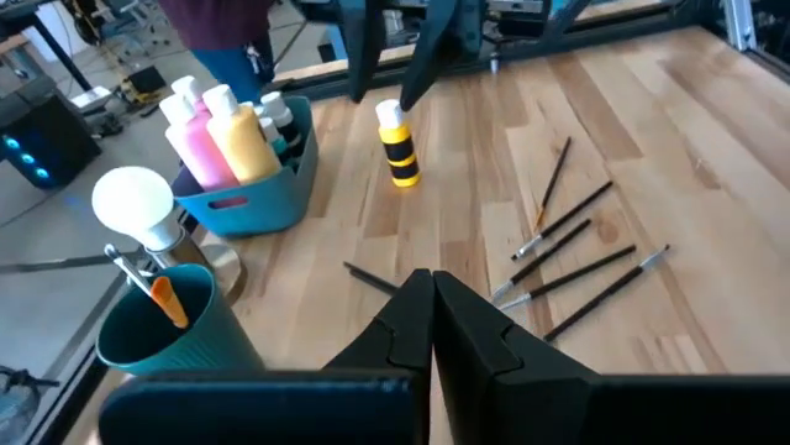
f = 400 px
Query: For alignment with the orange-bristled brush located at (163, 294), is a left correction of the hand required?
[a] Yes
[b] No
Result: a
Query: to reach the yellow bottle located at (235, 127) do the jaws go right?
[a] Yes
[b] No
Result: b
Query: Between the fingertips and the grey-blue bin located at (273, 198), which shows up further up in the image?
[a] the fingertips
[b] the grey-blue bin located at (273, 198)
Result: b
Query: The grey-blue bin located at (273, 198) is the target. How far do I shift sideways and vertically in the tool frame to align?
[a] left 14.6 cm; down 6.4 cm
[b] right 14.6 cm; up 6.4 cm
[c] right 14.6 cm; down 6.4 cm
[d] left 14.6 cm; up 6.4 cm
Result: a
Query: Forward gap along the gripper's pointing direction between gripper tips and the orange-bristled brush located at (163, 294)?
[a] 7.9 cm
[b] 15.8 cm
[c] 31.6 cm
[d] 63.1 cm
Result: a
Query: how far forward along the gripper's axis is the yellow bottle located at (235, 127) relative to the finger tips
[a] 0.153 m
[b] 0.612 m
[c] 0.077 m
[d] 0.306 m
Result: d
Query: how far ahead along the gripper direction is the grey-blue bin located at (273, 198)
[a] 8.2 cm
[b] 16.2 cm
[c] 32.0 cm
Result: c
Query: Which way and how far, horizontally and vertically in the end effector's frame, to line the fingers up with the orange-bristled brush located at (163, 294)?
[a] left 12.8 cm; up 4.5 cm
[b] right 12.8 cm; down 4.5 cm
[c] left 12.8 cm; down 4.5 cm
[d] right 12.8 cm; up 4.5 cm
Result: c
